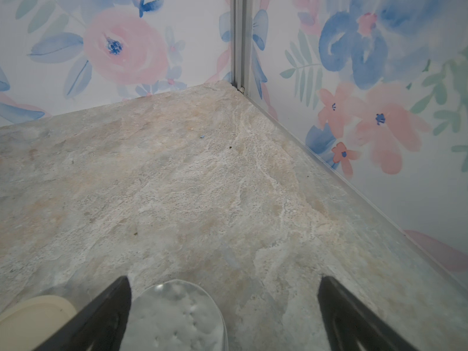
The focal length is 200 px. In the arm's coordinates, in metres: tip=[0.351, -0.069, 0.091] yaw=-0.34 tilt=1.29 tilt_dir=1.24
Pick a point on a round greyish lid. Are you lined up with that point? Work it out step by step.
Round greyish lid: pixel (176, 319)
Where the gripper would land, going straight down: (234, 330)
Error right in the image ≈ -0.046 m
Error up in the image ≈ 0.006 m
Image right, in the arm's axes = (cos(yaw), sin(yaw)) = (cos(-0.34), sin(-0.34)) = (0.943, -0.333)
Image up, in the arm's axes = (-sin(yaw), cos(yaw)) = (0.333, 0.943)
Move = error right × image right + error up × image up = -0.046 × (0.943, -0.333) + 0.006 × (0.333, 0.943) = (-0.041, 0.021) m
New position = tip + move = (0.351, -0.069) + (-0.041, 0.021) = (0.310, -0.048) m
Distance to move = √((-0.041)² + 0.021²) = 0.046 m
Lined up (within 0.02 m)? 0.046 ≥ 0.02, so no
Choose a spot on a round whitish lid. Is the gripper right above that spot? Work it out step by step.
Round whitish lid: pixel (32, 321)
Where the gripper would land, going straight down: (234, 330)
Error right in the image ≈ -0.146 m
Error up in the image ≈ 0.001 m
Image right, in the arm's axes = (cos(yaw), sin(yaw)) = (cos(-0.34), sin(-0.34)) = (0.943, -0.333)
Image up, in the arm's axes = (-sin(yaw), cos(yaw)) = (0.333, 0.943)
Move = error right × image right + error up × image up = -0.146 × (0.943, -0.333) + 0.001 × (0.333, 0.943) = (-0.137, 0.050) m
New position = tip + move = (0.351, -0.069) + (-0.137, 0.050) = (0.214, -0.019) m
Distance to move = √((-0.137)² + 0.050²) = 0.146 m
Lined up (within 0.02 m)? 0.146 ≥ 0.02, so no
